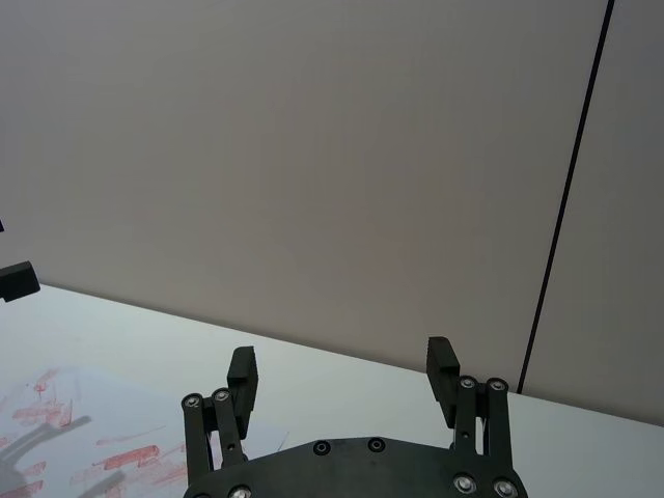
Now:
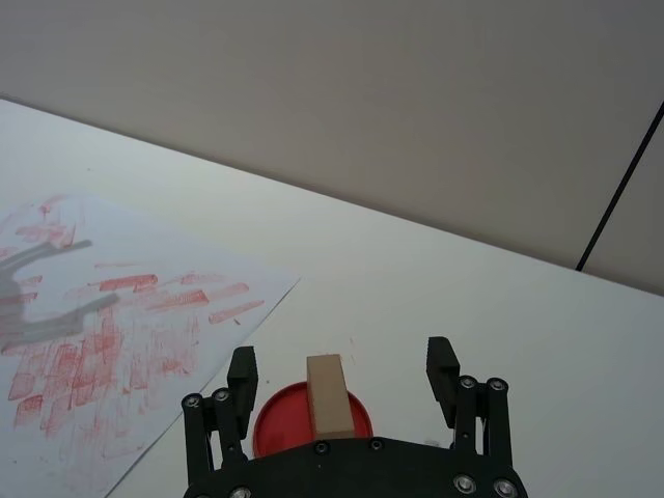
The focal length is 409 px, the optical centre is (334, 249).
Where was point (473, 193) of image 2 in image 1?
[424, 335]
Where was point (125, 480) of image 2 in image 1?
out of view
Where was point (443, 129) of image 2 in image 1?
[392, 286]
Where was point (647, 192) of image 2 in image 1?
[555, 326]
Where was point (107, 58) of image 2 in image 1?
[97, 236]
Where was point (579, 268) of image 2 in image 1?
[519, 391]
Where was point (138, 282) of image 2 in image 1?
[141, 456]
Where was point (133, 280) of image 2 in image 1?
[136, 454]
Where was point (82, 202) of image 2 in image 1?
[76, 376]
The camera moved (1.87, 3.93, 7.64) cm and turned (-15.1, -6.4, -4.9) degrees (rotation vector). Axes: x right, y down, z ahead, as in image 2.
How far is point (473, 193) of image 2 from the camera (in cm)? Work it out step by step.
Same point in image 1: (424, 335)
Lens distortion: small
Without the rotation = (424, 335) rotated by (15.1, 6.4, 4.9) degrees = (468, 236)
Shift in y = 236 - 193 = 43 px
Pixels from centre = 236 - 249 = -13 px
Depth = (focal length × move down - pixels from centre × move ahead) / shift = (409 × 3.93 - (-13) × 7.64) / 43 = (1607.37 - (-99.32)) / 43 = 1706.69 / 43 = 39.7 cm
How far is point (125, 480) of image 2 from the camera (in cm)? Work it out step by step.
Same point in image 1: out of view, so can't triangulate
Depth ≈ 19.9 cm
